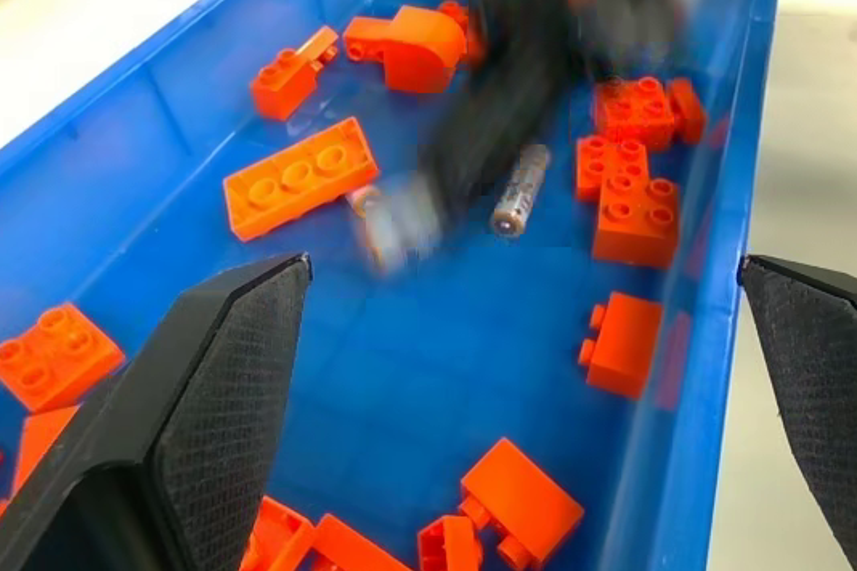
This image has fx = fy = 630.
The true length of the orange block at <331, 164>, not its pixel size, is 61 mm.
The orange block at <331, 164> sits 256 mm from the camera.
